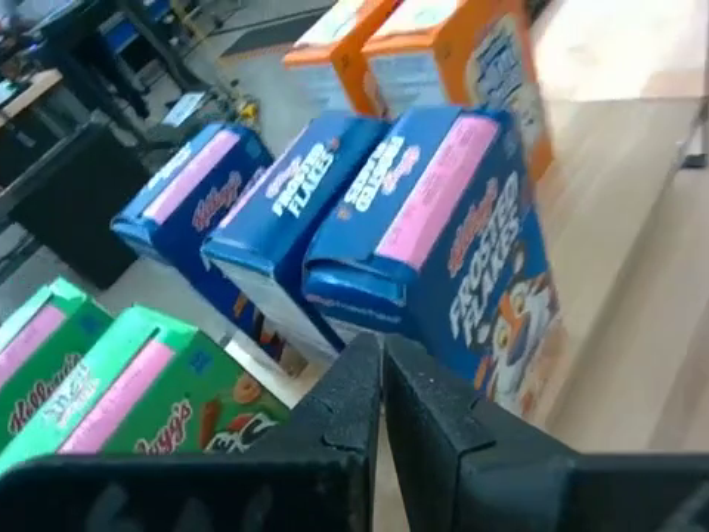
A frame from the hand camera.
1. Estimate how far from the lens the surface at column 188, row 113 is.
295.2 centimetres
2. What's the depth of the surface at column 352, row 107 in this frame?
25.7 centimetres
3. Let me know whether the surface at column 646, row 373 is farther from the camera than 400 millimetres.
no
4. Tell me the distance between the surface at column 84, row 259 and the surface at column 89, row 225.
16.4 centimetres
